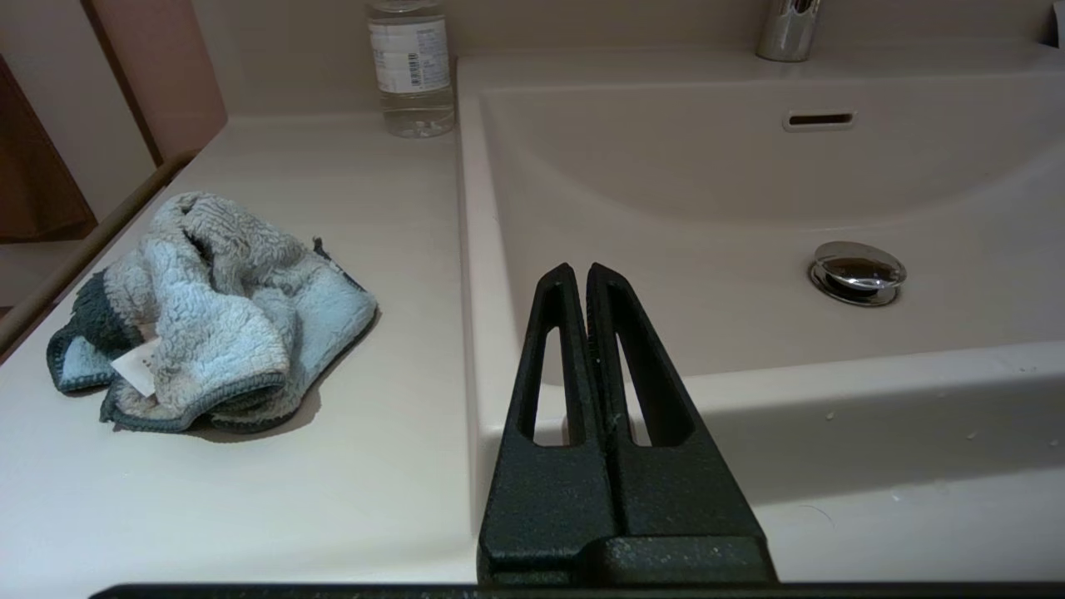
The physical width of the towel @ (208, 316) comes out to 11.2 cm.
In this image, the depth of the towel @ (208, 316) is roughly 20.9 cm.
